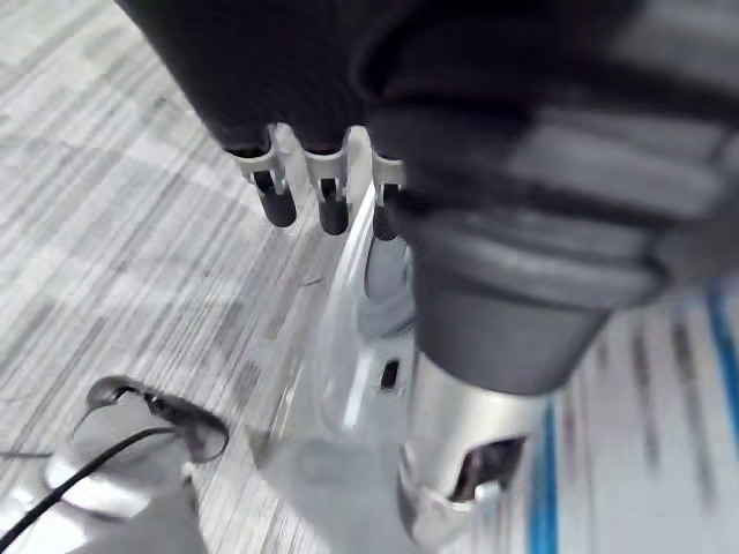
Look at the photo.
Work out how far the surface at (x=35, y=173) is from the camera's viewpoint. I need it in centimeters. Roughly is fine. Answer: 53
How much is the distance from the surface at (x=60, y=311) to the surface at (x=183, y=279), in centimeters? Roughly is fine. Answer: 16
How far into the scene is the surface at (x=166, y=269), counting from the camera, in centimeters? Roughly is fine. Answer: 56
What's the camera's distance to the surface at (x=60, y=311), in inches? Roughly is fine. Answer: 20
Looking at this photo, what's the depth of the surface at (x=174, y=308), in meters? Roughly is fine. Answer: 0.55
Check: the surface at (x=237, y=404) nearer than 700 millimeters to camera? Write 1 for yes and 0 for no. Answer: 1
